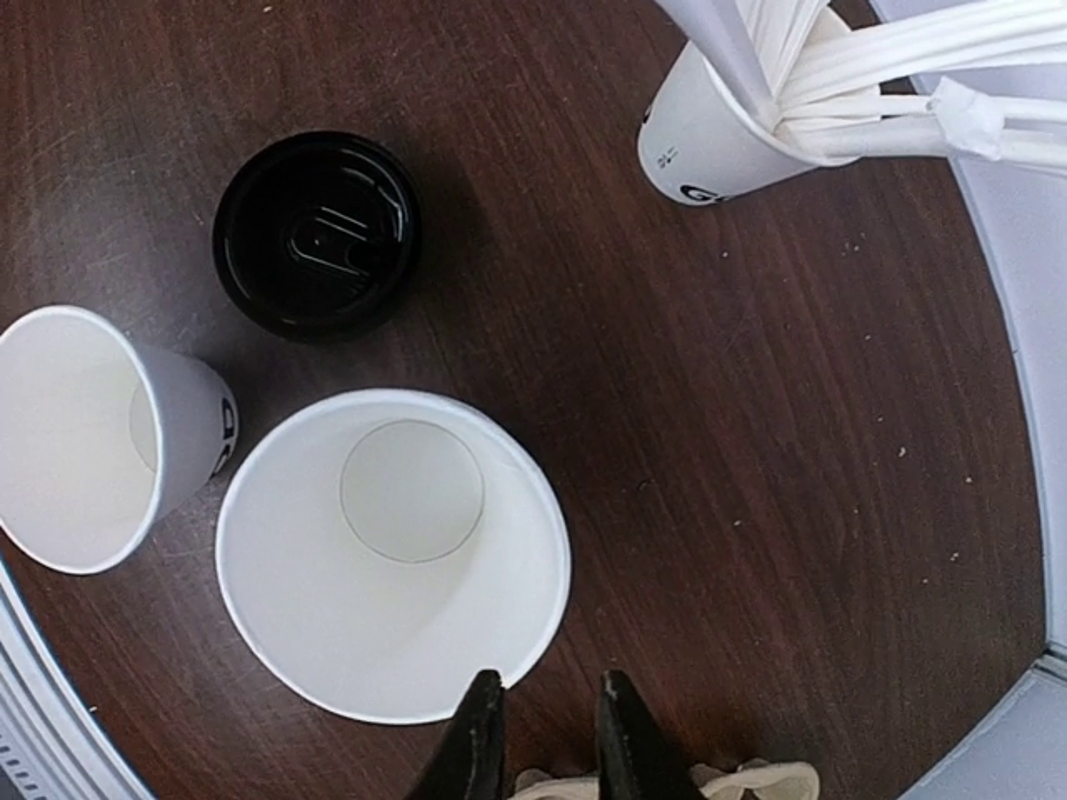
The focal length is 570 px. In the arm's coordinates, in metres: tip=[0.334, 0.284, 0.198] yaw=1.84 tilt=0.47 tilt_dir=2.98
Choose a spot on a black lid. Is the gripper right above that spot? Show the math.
Black lid: pixel (317, 220)
Where the gripper would land: (504, 593)
Offset right in the image ≈ -0.069 m
Offset up in the image ≈ 0.135 m
Image right, in the arm's axes = (cos(yaw), sin(yaw)) = (cos(1.84), sin(1.84)) = (-0.266, 0.964)
Image up, in the arm's axes = (-sin(yaw), cos(yaw)) = (-0.964, -0.266)
Move = offset right × image right + offset up × image up = -0.069 × (-0.266, 0.964) + 0.135 × (-0.964, -0.266) = (-0.112, -0.102) m
New position = tip + move = (0.334, 0.284) + (-0.112, -0.102) = (0.222, 0.182) m
Length of the move = √((-0.112)² + (-0.102)²) = 0.151 m
Lined up (within 0.02 m)? 0.151 ≥ 0.02, so no
